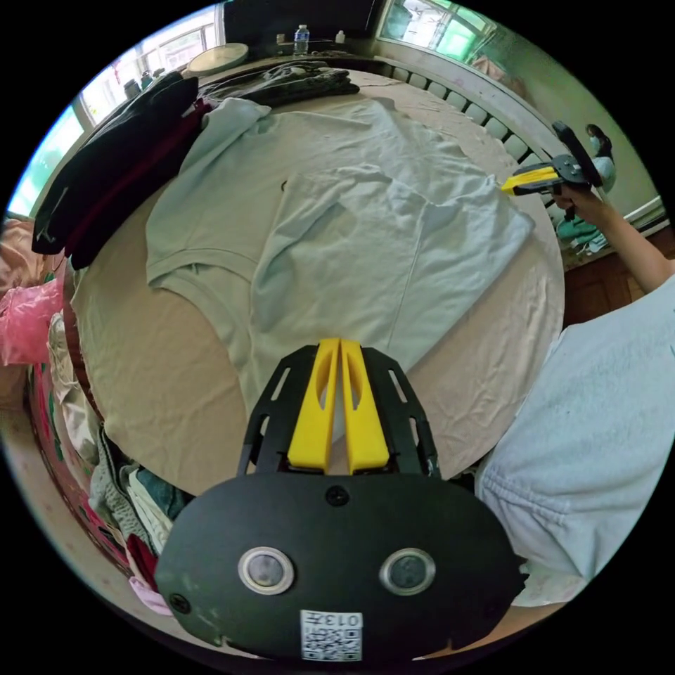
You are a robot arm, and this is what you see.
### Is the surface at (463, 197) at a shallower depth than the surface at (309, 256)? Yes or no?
No

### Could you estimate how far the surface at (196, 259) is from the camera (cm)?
~16.5 centimeters

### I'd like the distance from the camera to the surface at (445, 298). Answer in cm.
~19.4 centimeters

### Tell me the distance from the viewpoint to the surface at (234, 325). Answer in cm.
~16.9 centimeters

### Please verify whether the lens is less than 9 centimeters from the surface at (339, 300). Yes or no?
No

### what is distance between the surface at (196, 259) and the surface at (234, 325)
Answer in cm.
~9.0 centimeters

